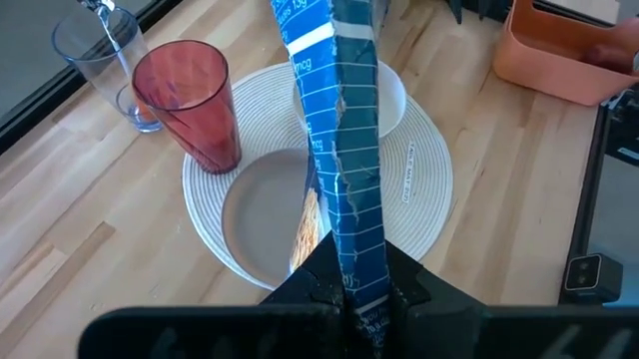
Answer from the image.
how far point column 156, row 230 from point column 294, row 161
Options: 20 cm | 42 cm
20 cm

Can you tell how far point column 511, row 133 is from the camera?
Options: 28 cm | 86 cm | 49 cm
49 cm

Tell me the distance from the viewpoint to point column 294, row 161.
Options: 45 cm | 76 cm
45 cm

